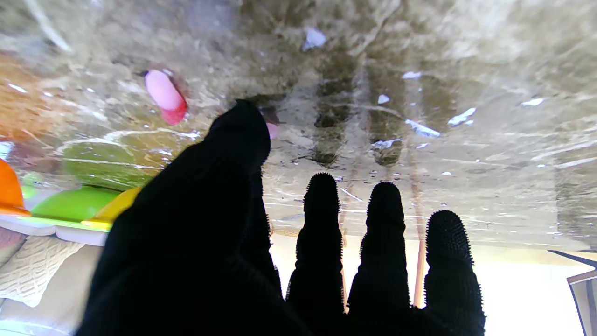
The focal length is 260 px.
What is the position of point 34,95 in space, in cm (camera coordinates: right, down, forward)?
(-12.2, -3.5, 11.3)

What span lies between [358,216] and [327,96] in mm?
230

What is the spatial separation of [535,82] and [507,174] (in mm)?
82

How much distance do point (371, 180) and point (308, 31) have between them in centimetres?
12.5

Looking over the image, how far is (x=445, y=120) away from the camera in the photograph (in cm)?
9.7

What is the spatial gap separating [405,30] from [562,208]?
0.215 meters

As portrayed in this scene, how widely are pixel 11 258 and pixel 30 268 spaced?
0.288ft

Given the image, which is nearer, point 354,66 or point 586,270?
point 354,66

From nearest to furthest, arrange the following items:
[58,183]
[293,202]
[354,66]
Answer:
[354,66] → [293,202] → [58,183]

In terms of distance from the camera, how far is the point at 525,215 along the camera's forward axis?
213 mm

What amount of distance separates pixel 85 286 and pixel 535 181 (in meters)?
0.872

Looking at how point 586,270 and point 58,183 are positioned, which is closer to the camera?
point 58,183

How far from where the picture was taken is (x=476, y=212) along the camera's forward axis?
0.222 m

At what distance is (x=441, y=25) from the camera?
6.0cm

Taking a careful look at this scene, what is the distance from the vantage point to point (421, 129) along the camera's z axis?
10.5cm

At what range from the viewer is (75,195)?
285 mm

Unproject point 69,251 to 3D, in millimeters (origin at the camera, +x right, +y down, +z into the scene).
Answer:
(-654, 222, 706)

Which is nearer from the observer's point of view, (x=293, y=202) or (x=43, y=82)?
(x=43, y=82)

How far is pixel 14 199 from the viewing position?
186 millimetres

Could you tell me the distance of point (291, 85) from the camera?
87mm

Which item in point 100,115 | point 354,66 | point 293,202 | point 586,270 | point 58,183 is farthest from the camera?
point 586,270

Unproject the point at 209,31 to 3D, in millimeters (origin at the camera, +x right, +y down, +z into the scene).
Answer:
(-25, -38, 69)

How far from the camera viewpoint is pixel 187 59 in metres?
0.080
